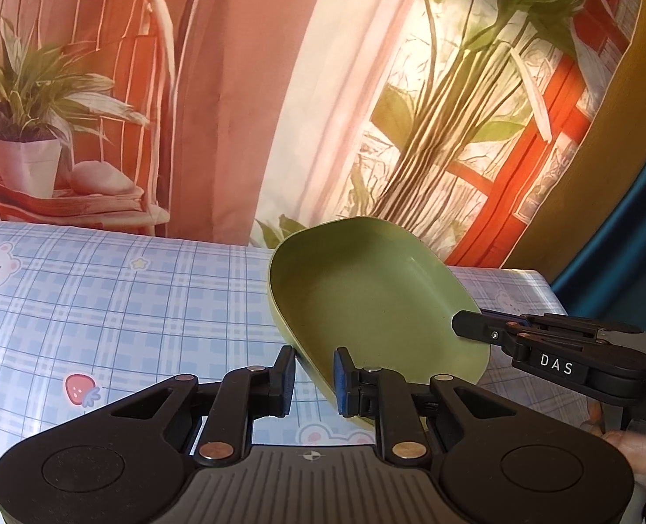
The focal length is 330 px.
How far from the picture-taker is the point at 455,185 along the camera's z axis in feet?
1.23

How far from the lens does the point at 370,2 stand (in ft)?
0.73

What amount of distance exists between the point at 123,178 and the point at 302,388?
0.31 metres

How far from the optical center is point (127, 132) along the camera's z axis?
0.29 m

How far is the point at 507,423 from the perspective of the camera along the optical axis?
6.2 centimetres

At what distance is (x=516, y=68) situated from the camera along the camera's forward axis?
0.26 meters

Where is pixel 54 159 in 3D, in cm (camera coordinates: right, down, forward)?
(-31.5, -12.7, 27.6)

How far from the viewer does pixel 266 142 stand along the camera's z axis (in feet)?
1.07

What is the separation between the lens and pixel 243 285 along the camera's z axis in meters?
0.28

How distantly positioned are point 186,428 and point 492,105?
0.39m

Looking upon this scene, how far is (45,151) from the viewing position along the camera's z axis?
264 mm

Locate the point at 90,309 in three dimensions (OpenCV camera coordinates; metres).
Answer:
(-0.183, 0.036, 0.210)

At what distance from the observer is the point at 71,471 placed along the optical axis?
39 mm

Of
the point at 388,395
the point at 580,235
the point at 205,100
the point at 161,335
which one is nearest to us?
the point at 388,395

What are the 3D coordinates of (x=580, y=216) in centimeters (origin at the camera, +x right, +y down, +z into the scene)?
(48.2, -9.0, 46.7)

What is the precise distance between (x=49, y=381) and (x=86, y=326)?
0.182ft

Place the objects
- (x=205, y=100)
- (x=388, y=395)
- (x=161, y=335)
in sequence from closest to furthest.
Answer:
(x=388, y=395) → (x=161, y=335) → (x=205, y=100)

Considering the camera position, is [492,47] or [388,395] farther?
[492,47]

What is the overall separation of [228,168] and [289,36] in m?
0.16

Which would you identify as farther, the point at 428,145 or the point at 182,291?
the point at 428,145

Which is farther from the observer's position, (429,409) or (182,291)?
(182,291)

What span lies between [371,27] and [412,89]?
0.08 m

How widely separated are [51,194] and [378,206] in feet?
1.38
